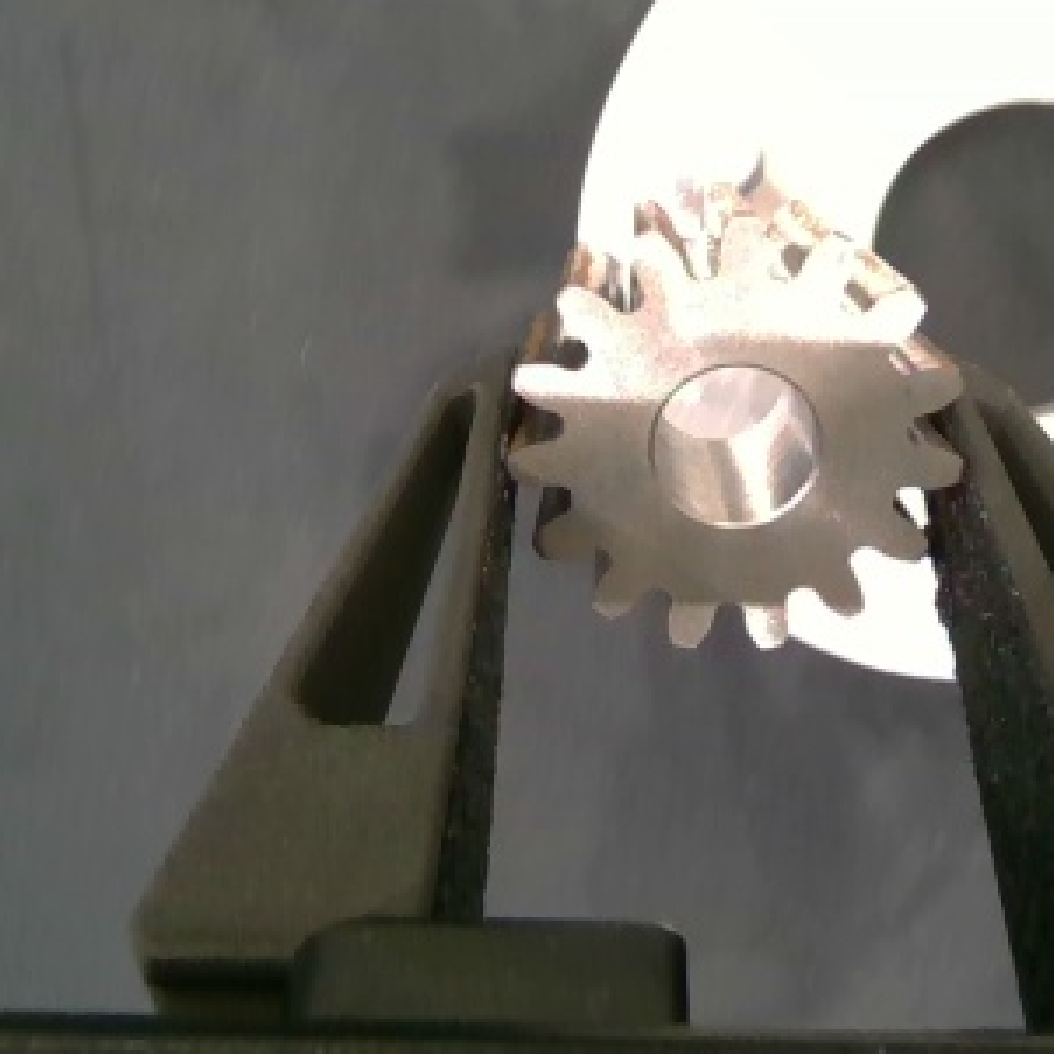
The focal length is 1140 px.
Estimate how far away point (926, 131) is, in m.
0.171
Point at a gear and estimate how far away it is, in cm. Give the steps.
Position in the image: (740, 383)
Edges: (654, 590), (831, 237)
Apparent span = √((831 - 654)² + (590 - 237)²) = 395 px
Real span ≈ 3.7 cm
Depth = focal length × real span / apparent span = 1140 × 3.7 / 395 = 10.7 cm
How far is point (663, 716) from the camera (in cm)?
19.9
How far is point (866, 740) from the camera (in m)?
0.201
